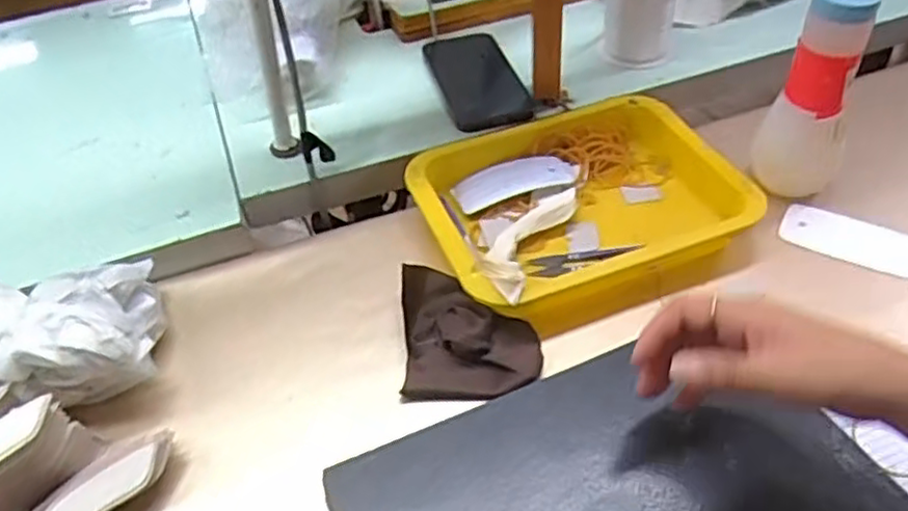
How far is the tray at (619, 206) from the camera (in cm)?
60.8
